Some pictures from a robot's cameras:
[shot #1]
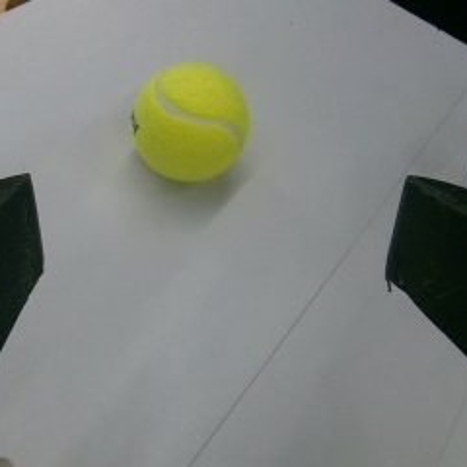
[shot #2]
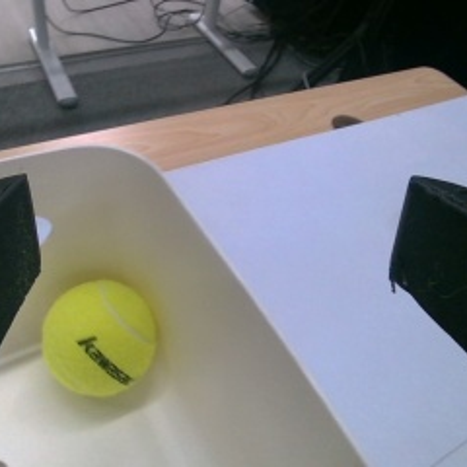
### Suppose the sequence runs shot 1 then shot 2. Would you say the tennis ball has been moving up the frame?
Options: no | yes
no

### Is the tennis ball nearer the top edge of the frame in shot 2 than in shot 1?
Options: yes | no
no

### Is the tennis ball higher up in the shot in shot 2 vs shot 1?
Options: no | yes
no

